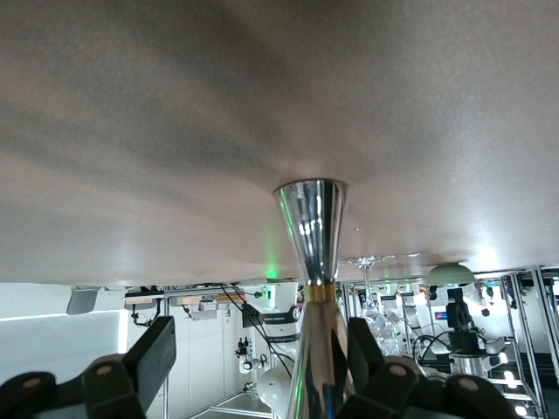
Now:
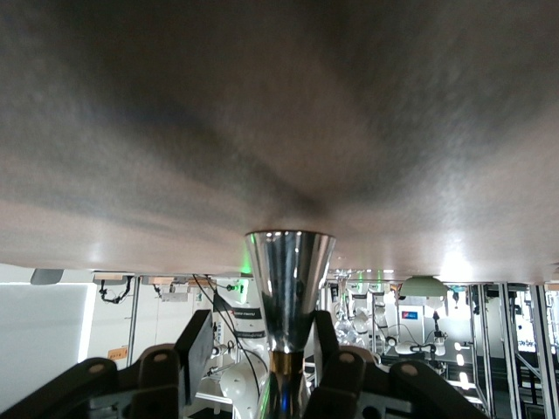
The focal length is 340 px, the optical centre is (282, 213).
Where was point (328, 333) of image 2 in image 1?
on the gripper
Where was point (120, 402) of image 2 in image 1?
on the gripper
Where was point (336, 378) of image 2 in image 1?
on the gripper
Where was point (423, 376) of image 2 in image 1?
on the gripper
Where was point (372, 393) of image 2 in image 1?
on the gripper
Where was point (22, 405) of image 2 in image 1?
on the gripper
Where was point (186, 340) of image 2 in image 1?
on the gripper
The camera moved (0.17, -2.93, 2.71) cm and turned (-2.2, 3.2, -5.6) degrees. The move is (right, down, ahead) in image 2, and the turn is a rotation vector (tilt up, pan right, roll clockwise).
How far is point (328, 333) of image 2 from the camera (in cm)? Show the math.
Same point in image 1: it moves with the camera, so can't triangulate
Estimated depth ≈ 13.5 cm
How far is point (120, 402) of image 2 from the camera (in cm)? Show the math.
Same point in image 1: it moves with the camera, so can't triangulate
Estimated depth ≈ 10.4 cm
